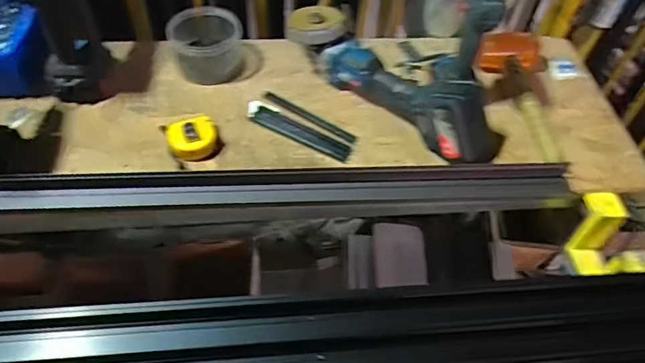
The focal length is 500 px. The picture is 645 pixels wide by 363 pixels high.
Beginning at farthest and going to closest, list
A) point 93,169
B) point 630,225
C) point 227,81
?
point 630,225, point 227,81, point 93,169

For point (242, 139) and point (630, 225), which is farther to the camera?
point (630, 225)

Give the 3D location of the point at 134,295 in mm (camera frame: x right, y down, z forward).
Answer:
(-449, 273, 1189)

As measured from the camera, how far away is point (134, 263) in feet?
3.823

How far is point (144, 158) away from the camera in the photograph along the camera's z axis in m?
0.719

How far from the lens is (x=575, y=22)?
1204 millimetres

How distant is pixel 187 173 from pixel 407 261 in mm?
561

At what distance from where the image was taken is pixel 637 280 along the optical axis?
2.274ft

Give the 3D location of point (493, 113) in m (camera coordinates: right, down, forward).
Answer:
(0.285, -0.113, 0.829)

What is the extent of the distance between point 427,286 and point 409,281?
49 millimetres

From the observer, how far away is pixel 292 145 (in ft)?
2.507

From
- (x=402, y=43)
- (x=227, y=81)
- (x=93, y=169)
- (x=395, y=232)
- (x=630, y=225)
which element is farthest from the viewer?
(x=630, y=225)

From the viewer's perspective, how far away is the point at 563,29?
1.220 meters

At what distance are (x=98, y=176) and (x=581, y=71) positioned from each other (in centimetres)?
85.2

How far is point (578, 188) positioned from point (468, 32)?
0.948ft

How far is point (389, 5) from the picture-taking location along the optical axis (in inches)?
49.53

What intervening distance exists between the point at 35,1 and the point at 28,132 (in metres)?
0.190

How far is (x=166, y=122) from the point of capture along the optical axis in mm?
756

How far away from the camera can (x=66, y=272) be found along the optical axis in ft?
3.699

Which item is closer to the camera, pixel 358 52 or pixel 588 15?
pixel 358 52

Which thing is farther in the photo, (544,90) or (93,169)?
(544,90)

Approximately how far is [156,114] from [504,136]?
55.9cm

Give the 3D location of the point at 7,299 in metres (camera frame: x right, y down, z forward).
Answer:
(-0.687, 0.257, 1.083)
